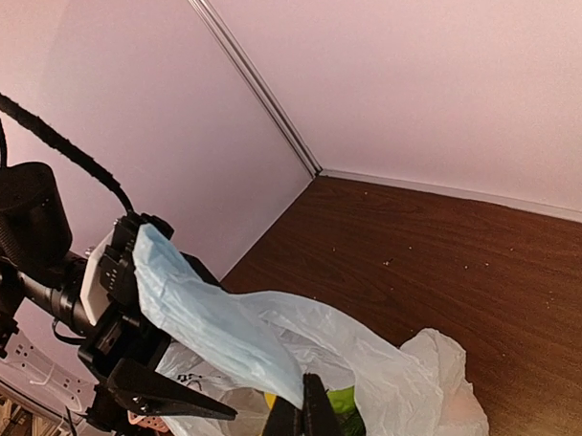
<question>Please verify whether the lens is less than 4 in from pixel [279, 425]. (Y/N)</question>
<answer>Y</answer>
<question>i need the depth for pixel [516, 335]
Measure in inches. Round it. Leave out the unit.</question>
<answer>13</answer>
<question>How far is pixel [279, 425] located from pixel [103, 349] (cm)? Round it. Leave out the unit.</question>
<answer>16</answer>
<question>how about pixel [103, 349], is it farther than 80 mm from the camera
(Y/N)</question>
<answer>Y</answer>
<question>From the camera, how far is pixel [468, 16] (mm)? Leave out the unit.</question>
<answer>315</answer>
